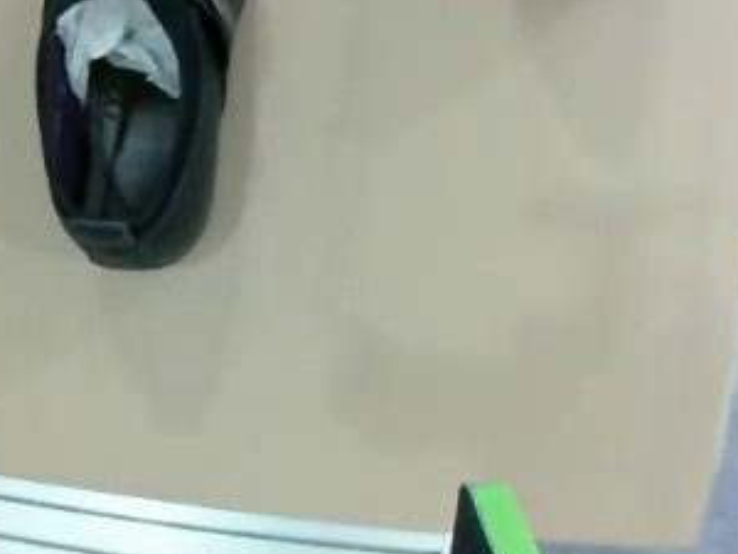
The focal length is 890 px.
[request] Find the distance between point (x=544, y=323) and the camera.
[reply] 45.3 centimetres
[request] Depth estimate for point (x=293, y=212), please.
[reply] 44.5 centimetres
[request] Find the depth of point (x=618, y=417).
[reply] 45.8 centimetres
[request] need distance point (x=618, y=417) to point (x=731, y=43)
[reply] 20.6 centimetres
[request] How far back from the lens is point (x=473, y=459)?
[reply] 45.7 centimetres
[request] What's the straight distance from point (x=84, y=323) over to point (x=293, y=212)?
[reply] 12.3 centimetres
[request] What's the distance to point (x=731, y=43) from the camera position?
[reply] 44.5 centimetres
